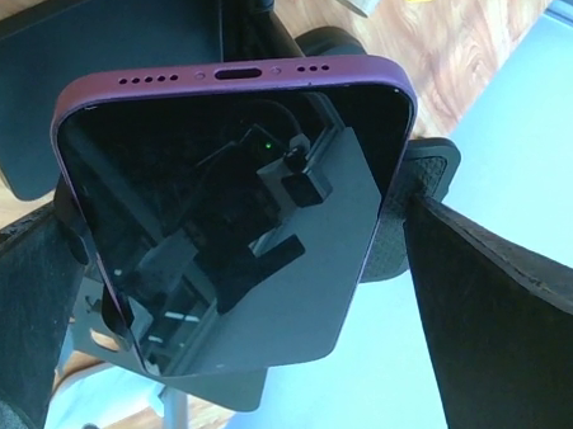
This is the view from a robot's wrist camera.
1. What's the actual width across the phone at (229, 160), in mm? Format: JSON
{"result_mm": 68}
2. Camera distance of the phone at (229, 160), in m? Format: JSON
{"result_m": 0.117}
